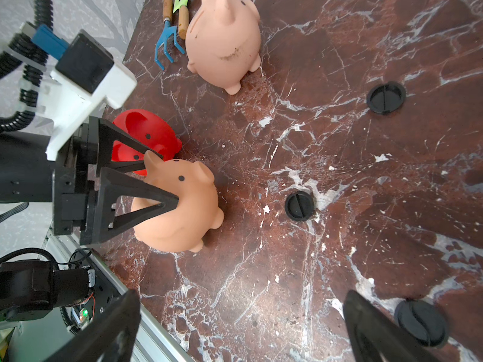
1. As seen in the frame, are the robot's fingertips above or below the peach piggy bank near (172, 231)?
In the frame, the robot's fingertips are below the peach piggy bank near (172, 231).
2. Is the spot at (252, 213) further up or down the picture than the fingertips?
The spot at (252, 213) is further up in the picture.
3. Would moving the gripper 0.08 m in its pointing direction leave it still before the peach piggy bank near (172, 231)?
yes
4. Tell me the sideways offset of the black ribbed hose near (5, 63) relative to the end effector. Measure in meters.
It comes to 0.157 m left.
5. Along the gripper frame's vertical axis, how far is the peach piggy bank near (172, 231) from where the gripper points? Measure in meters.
It's 0.066 m down in the gripper's frame.
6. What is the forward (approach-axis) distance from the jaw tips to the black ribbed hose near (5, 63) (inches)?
About 3.6 in.
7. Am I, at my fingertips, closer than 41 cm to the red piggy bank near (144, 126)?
yes
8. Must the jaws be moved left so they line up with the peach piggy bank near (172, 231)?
yes
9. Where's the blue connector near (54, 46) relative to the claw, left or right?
Left, judging by the image.
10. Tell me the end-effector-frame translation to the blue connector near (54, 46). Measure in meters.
The gripper should go 0.126 m left, 0.104 m up and 0.096 m forward.
